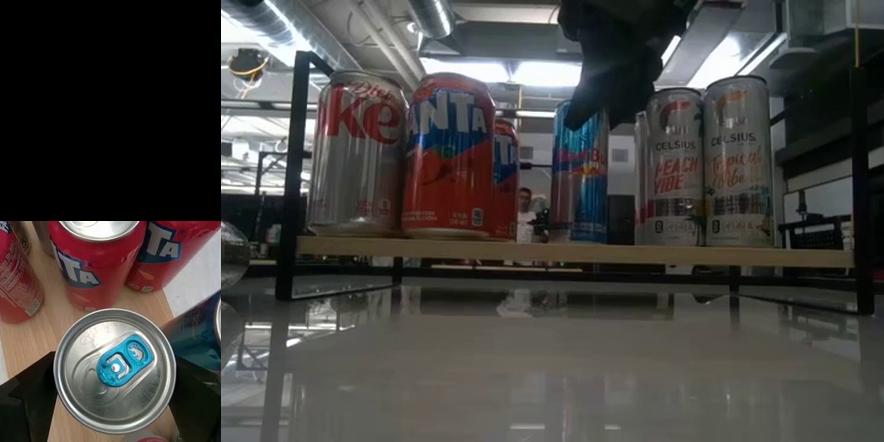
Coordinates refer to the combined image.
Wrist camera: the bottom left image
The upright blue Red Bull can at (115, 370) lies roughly 2.6 centimeters from the fingertips.
